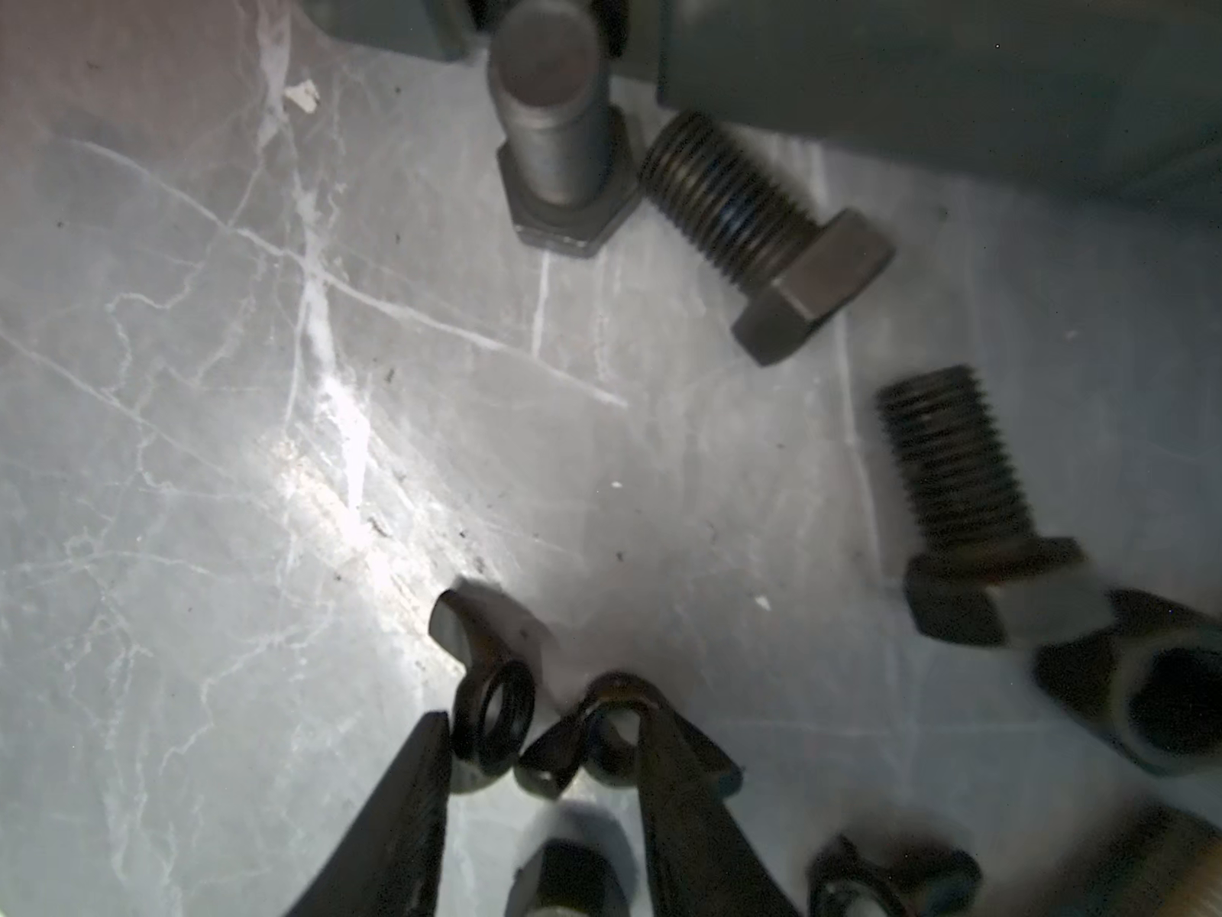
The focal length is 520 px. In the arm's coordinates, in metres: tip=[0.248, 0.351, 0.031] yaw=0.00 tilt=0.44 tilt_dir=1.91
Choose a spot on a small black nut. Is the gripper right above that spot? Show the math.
Small black nut: at (567, 883)
Spot straight below the gripper: (545, 713)
Gap right in the image ≈ 0.005 m
Gap up in the image ≈ -0.032 m
Image right, in the arm's axes = (cos(yaw), sin(yaw)) = (cos(0.00), sin(0.00)) = (1.000, 0.000)
Image up, in the arm's axes = (-sin(yaw), cos(yaw)) = (0.000, 1.000)
Move = gap right * image right + gap up * image up = 0.005 * (1.000, 0.000) + (-0.032) * (0.000, 1.000) = (0.005, -0.032) m
Goal = tip + move = (0.248, 0.351) + (0.005, -0.032) = (0.253, 0.319) m
Length of the move = sqrt(0.005^2 + (-0.032)^2) = 0.032 m
Lined up (within 0.02 m)? 0.032 >= 0.02, so no
